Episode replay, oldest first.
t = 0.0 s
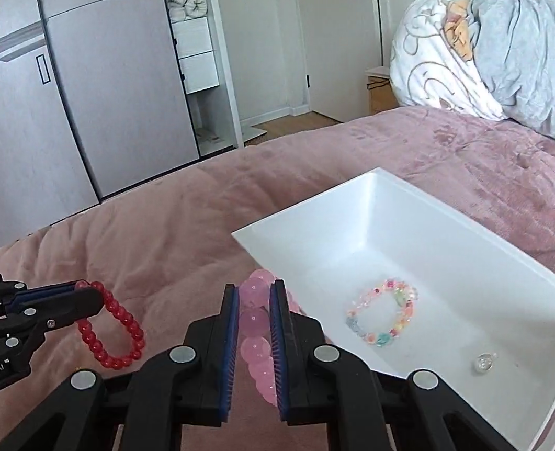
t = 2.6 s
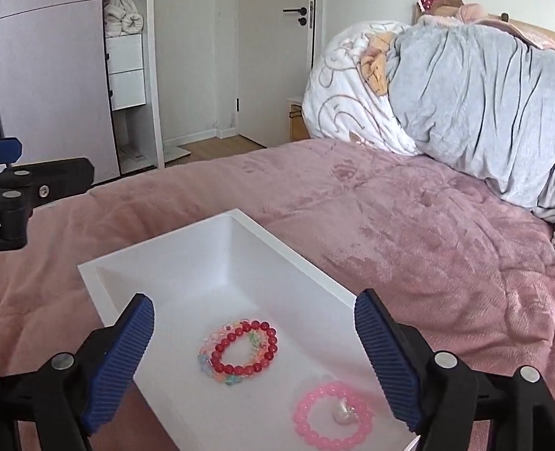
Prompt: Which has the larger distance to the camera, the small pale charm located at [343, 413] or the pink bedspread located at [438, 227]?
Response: The pink bedspread.

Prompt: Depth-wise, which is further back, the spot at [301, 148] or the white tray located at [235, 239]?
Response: The spot at [301, 148].

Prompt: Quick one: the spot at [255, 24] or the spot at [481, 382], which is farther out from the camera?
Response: The spot at [255, 24].

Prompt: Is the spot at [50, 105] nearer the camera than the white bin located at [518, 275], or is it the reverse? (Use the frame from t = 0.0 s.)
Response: The white bin located at [518, 275].

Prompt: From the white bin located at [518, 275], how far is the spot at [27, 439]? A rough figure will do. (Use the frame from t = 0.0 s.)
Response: Approx. 31 cm.

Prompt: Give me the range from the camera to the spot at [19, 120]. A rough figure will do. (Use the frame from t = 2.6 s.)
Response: Approx. 108 cm.

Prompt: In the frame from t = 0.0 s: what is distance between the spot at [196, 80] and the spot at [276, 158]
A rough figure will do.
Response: Approx. 129 cm.

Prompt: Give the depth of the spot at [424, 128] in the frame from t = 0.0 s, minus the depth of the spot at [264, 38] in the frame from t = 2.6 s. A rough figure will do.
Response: -129 cm.

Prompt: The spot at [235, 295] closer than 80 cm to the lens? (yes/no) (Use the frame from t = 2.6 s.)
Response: Yes.

